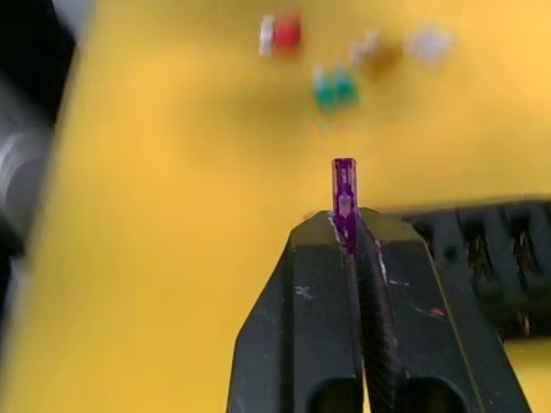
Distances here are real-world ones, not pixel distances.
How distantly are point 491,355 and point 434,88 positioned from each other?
0.167 meters

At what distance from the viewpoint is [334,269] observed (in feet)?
0.234

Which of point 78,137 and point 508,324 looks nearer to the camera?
point 508,324

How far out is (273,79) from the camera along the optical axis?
0.220 meters

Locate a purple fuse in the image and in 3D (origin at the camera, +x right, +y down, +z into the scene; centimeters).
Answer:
(345, 189), at (1.4, -0.4, 9.9)

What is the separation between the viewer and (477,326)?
0.066 metres

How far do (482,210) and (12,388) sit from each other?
0.174 meters

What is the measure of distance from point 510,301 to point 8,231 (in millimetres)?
332

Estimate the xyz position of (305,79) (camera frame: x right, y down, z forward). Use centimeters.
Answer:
(1.3, -5.7, 21.8)

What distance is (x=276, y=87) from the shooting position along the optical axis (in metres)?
0.218

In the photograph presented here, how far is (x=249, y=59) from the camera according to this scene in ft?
0.739

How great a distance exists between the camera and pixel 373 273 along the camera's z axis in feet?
0.241

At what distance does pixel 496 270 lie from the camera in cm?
15.3

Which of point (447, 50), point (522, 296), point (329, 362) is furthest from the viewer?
point (447, 50)

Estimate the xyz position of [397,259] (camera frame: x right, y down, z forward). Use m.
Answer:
(0.018, 0.008, 0.073)

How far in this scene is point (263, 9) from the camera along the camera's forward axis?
0.236 meters

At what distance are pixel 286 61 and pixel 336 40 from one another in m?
0.026

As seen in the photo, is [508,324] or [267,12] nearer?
[508,324]
